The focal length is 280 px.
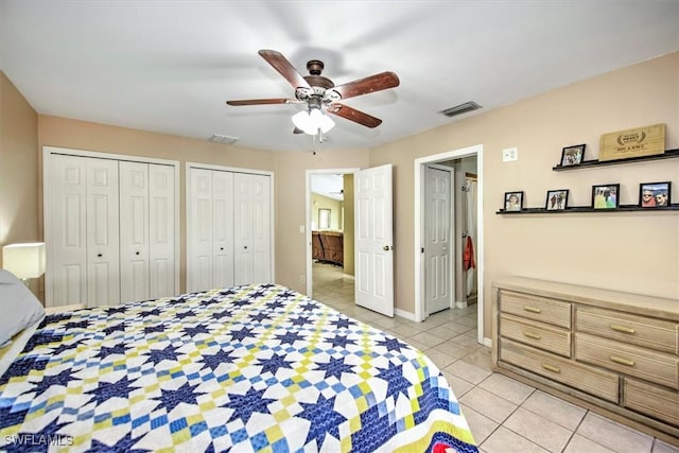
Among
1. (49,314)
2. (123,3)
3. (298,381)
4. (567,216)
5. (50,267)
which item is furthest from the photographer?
(50,267)

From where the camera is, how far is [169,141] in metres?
3.65

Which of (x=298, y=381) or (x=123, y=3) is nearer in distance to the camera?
(x=298, y=381)

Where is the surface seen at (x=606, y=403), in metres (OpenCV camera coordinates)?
(1.75, 1.16, 1.87)

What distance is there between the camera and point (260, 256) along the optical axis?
14.5 feet

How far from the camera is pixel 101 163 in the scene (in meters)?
3.26

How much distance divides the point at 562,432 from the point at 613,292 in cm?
106

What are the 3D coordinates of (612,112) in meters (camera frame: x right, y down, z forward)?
(2.07, -0.86, 2.16)

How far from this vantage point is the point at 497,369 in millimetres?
2441

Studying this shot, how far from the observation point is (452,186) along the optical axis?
13.9 feet

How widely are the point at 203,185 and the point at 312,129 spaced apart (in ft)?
8.50

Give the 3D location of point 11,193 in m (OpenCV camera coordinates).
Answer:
(-2.67, -0.27, 2.32)

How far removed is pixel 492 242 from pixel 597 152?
1.10 meters

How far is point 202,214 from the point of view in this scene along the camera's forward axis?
391 centimetres

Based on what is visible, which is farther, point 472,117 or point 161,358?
point 472,117

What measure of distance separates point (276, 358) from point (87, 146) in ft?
11.4

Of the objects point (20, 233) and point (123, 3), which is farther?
point (20, 233)

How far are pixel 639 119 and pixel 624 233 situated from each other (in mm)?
823

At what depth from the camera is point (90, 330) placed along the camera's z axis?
1.64m

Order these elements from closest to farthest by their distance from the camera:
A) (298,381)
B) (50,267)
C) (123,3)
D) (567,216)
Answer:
(298,381)
(123,3)
(567,216)
(50,267)

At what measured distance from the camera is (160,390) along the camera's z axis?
106cm

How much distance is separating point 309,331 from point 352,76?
1867mm

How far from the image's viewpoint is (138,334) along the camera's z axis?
1.59 metres
